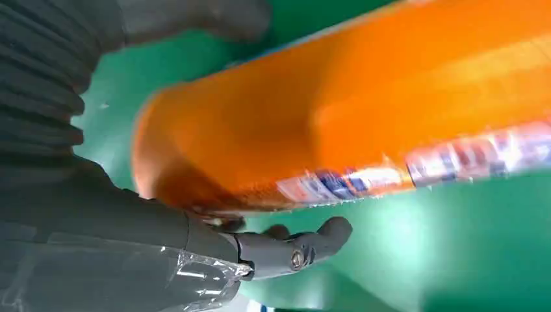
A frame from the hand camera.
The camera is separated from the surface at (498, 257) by 9.6 in.
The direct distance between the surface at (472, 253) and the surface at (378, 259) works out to 3.3 in.
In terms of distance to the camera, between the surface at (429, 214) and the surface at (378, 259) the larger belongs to the surface at (378, 259).
